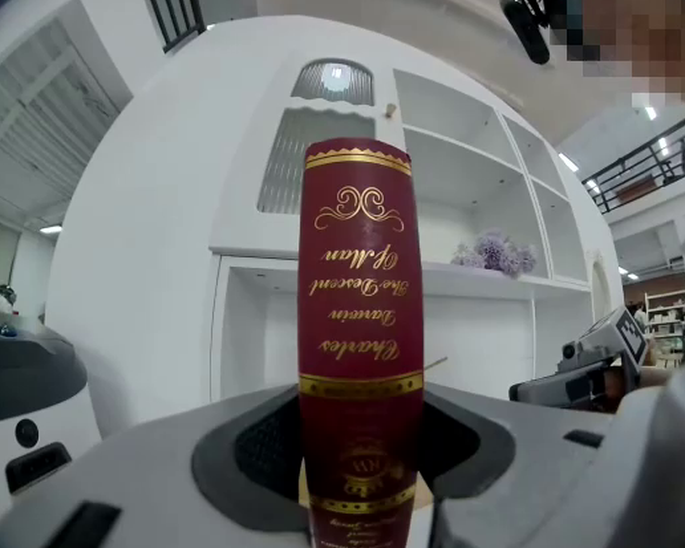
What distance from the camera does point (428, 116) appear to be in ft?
1.889

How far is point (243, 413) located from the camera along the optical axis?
0.062m

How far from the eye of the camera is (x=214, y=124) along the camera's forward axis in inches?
22.01

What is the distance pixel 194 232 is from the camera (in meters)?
0.477

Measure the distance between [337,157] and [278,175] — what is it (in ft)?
0.844

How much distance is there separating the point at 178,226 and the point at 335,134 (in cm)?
48.2

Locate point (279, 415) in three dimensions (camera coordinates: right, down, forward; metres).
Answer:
(-0.028, 0.061, 0.072)

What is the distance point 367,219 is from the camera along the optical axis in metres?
0.082

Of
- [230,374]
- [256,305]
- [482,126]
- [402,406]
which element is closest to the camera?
[402,406]

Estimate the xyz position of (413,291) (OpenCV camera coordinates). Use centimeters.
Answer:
(3.1, 0.7, 8.4)

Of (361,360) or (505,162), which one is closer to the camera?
(361,360)

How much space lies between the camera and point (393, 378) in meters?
0.071

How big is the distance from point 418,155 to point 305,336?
523 mm

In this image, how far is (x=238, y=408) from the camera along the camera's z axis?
65 millimetres

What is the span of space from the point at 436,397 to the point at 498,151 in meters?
0.775

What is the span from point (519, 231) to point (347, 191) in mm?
606

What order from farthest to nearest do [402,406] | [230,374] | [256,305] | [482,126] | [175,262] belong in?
[482,126], [175,262], [256,305], [230,374], [402,406]

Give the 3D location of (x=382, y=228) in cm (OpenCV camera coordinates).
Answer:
(1.7, -1.9, 8.2)

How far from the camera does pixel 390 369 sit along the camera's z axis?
71 mm

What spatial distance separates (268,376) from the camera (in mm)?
458

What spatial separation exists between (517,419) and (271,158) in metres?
0.401

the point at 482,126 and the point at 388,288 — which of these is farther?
the point at 482,126

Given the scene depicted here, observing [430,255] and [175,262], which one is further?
[430,255]
